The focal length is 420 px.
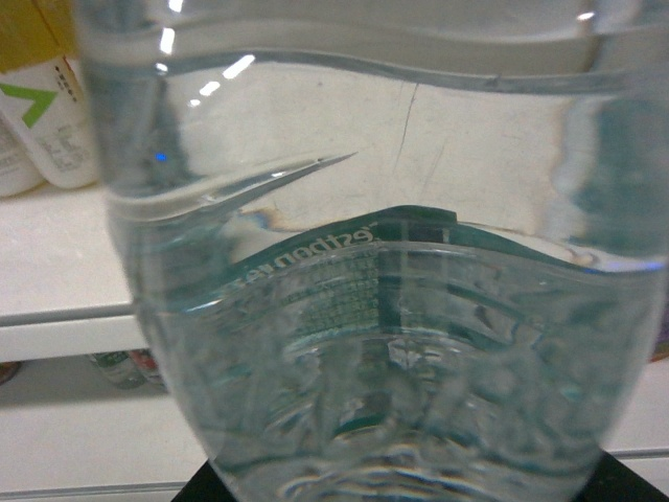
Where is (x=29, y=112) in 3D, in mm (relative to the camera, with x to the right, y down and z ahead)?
(-243, -116, 321)

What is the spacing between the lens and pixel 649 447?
1.386ft

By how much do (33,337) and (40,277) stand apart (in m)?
0.044

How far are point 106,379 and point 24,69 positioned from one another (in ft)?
1.408

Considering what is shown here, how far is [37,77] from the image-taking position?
0.311 m

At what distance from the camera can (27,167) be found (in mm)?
369

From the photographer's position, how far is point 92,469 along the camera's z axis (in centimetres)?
49.6

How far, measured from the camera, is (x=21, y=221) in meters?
0.357

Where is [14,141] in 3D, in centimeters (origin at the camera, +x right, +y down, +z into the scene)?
(-28.0, -10.2, 35.3)

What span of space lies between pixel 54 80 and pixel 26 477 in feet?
1.536

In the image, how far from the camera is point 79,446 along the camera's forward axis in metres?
0.520

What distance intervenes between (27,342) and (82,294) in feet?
0.165

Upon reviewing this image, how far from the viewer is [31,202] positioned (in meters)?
0.377

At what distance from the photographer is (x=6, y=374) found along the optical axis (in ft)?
1.953

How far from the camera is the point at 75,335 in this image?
0.892 ft

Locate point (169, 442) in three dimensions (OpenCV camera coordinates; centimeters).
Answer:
(-21.0, 22.0, 50.4)
